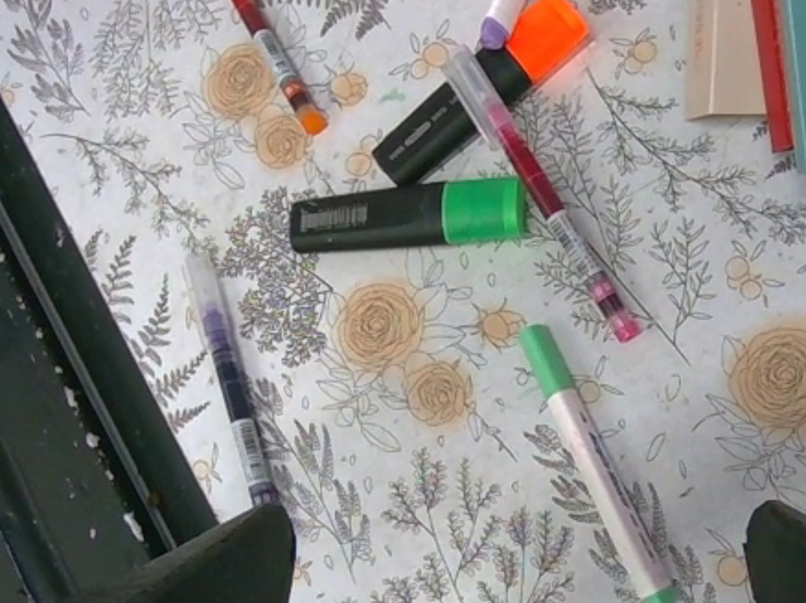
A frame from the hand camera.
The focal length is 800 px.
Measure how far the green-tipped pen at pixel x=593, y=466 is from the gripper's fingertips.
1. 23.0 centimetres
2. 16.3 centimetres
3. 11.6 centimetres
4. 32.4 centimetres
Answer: 2
